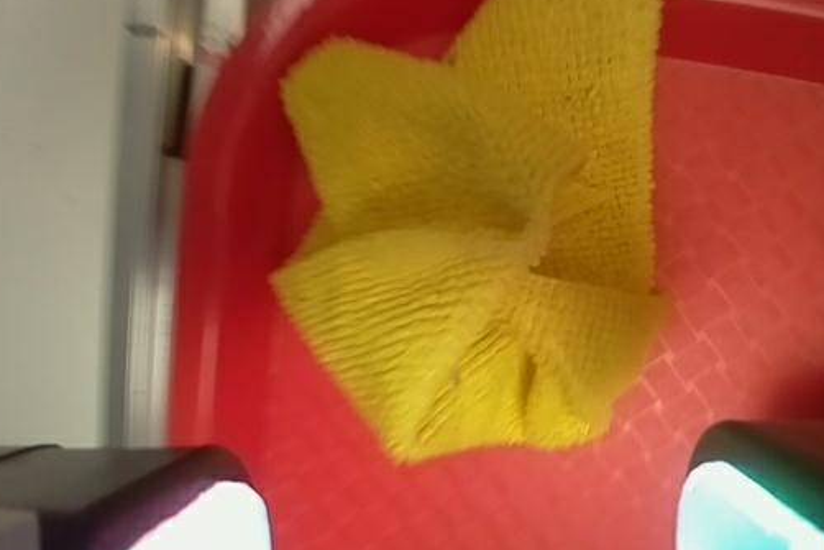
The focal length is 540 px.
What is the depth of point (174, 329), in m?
0.122
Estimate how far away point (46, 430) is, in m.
0.145
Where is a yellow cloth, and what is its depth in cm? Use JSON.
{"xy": [468, 281], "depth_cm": 9.2}
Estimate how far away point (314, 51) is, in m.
0.114
